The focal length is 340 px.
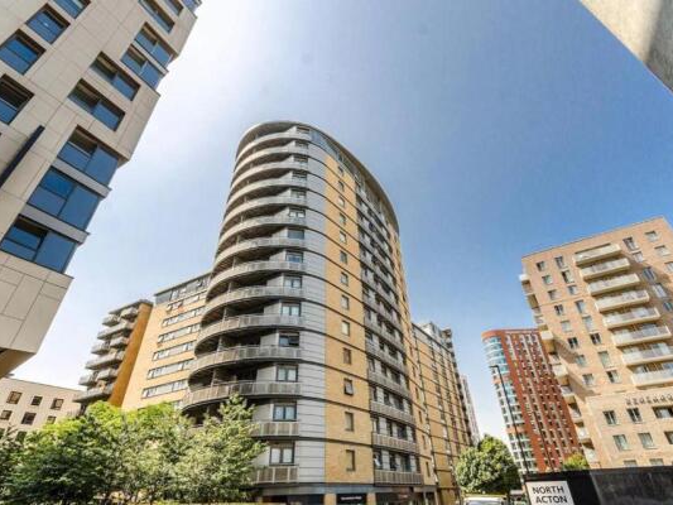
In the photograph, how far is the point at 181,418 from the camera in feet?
63.8

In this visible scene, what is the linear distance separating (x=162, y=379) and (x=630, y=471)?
48.1m

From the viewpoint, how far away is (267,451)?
69.6ft

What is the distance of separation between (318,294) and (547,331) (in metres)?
31.8

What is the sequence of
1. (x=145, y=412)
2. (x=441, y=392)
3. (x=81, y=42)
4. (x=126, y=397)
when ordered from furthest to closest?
(x=441, y=392) > (x=126, y=397) > (x=145, y=412) > (x=81, y=42)

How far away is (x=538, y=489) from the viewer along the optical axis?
335 inches

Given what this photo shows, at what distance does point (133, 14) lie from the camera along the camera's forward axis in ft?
64.9

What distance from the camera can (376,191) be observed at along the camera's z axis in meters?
48.7

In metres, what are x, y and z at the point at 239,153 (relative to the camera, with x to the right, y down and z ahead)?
(-11.43, -11.64, 40.54)

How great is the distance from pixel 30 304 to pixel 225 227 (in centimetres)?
2256

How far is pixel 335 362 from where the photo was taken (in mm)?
26282

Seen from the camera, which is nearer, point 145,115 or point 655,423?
point 145,115

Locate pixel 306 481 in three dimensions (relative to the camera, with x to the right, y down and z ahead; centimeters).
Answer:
(-181, 1367, 2055)

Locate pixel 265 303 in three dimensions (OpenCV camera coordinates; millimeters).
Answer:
(-5659, 4092, 27566)

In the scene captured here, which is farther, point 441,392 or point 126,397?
point 441,392

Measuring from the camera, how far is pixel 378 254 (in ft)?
135

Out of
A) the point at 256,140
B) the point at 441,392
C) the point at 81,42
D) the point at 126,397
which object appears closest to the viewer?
the point at 81,42

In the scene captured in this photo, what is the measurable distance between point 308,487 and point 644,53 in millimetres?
23784

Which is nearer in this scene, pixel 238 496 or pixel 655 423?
pixel 238 496

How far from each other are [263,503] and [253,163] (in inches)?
1180

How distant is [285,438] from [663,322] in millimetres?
42838

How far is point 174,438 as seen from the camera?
18012mm

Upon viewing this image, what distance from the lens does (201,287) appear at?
50364 millimetres
